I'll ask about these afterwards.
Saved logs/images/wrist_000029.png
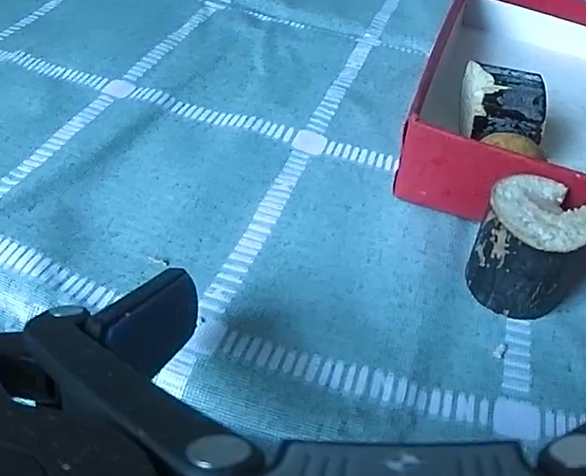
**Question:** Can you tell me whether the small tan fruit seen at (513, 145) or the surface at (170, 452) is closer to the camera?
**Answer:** The surface at (170, 452).

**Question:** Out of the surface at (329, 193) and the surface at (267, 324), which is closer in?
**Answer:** The surface at (267, 324).

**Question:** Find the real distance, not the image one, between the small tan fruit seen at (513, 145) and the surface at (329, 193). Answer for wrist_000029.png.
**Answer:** 6.9 cm.

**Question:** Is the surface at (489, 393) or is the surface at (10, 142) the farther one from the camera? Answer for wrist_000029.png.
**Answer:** The surface at (10, 142).

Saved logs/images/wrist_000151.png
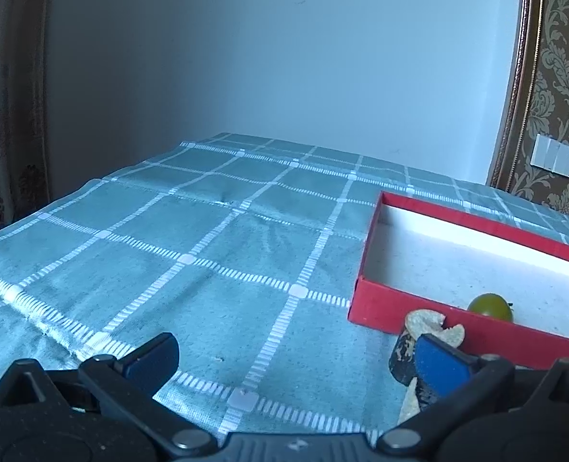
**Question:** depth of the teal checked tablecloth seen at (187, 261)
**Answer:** 27.4 cm.

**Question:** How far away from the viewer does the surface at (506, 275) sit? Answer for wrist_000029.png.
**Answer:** 18.0 cm.

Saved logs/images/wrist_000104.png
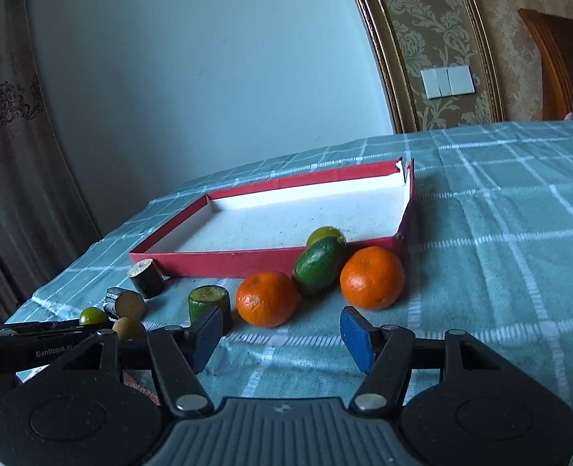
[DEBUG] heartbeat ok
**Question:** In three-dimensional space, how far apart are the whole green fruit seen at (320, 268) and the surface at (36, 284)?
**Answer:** 111.5 cm.

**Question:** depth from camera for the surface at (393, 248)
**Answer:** 21.5 cm.

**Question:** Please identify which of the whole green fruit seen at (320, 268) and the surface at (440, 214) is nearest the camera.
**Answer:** The whole green fruit seen at (320, 268).

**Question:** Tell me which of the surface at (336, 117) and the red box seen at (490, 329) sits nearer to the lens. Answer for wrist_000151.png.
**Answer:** The red box seen at (490, 329).

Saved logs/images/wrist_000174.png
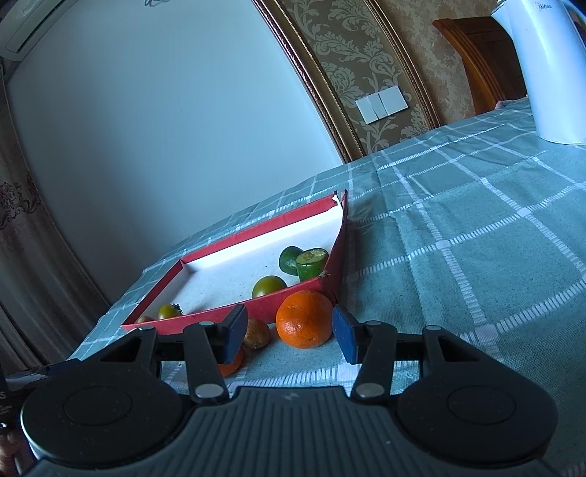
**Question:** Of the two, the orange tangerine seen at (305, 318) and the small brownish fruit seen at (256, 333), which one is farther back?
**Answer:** The small brownish fruit.

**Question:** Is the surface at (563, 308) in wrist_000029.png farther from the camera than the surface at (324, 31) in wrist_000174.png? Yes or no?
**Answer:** No.

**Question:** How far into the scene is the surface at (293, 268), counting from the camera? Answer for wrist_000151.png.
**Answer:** 28.2 cm.

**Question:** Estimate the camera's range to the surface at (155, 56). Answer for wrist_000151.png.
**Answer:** 79.6 cm.

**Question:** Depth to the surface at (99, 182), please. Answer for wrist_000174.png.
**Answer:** 94.3 cm.

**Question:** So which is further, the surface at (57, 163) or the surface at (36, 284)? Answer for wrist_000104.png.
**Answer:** The surface at (57, 163).

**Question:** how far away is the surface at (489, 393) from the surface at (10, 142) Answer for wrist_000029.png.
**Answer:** 19.7 cm.

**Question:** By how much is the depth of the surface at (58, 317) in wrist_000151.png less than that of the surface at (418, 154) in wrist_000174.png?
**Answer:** 27.9 cm.

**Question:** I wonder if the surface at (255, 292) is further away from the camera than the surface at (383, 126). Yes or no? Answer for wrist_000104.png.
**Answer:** No.

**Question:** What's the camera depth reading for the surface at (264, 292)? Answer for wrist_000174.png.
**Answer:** 24.9 cm.

